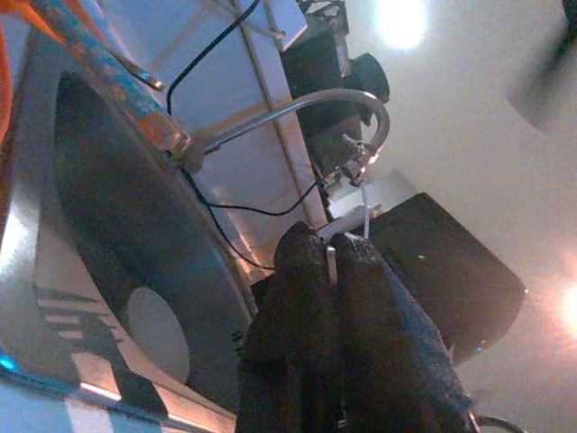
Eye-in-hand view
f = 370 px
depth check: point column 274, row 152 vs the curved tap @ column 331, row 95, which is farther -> Point column 274, row 152 sits farther back.
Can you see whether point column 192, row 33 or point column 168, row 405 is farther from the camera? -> Looks like point column 192, row 33.
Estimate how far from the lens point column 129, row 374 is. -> I'd estimate 17.4 centimeters.
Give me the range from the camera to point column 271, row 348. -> About 6.3 centimeters.
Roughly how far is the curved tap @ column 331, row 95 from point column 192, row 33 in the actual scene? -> approx 21.1 centimeters
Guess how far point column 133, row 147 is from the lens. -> I'd say 50.0 centimeters.
